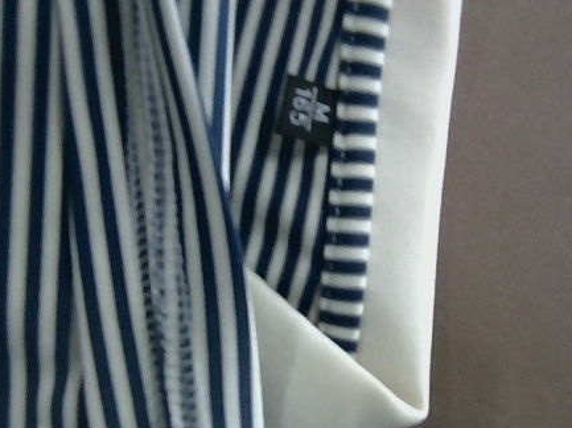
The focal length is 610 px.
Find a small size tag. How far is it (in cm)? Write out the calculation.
Pixel: (307, 114)
Endpoints: (302, 139), (314, 84)
Apparent size = sqrt((314 - 302)^2 + (139 - 84)^2) = 56 px
True size: about 1.3 cm
Depth = focal length * true size / apparent size = 610 * 1.3 / 56 = 14.2 cm
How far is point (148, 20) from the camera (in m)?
0.13
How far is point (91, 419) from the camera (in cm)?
13.6
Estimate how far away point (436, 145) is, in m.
0.15
